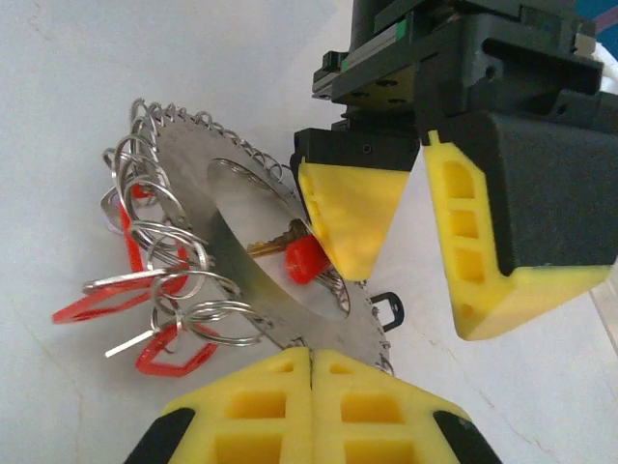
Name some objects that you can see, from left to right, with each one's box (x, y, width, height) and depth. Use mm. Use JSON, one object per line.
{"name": "metal key ring", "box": [118, 152, 52, 39], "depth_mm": 116}
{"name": "red key tag", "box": [119, 204, 25, 69], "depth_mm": 150}
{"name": "metal key ring", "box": [128, 220, 83, 50], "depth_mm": 103}
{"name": "red key tag", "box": [135, 324, 84, 53], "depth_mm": 137}
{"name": "metal key ring", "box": [146, 233, 65, 38], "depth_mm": 108}

